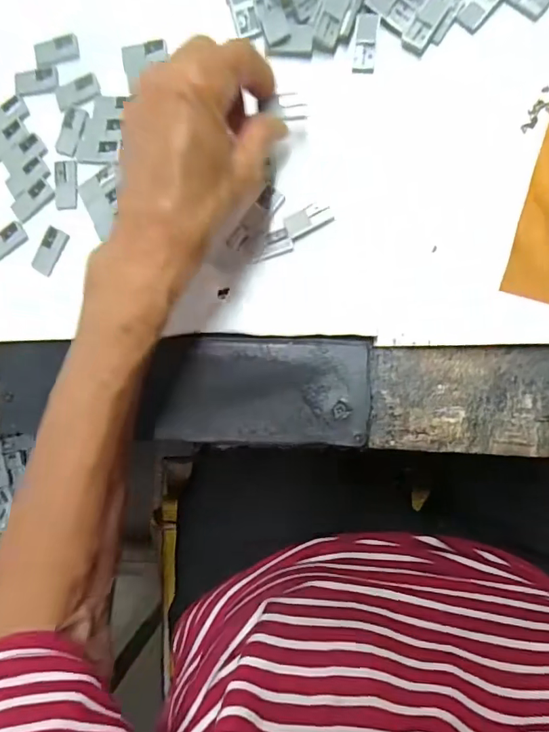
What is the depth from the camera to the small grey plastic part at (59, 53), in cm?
29.7
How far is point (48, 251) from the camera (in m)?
0.291
